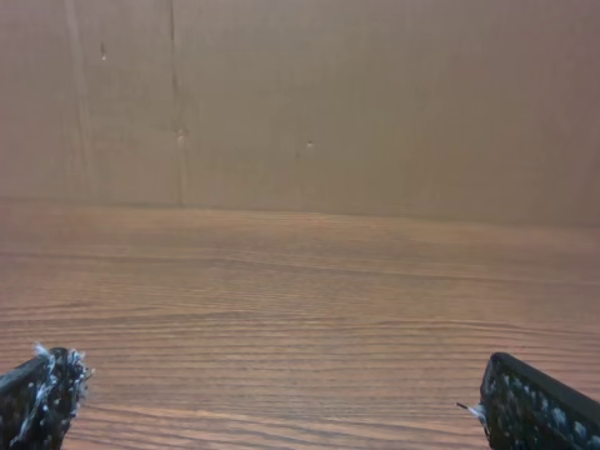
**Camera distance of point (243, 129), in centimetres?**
60.1

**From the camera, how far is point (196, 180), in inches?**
25.0

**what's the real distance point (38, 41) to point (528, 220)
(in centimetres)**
78.5

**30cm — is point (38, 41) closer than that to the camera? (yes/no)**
no

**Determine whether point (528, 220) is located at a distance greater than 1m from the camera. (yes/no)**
no

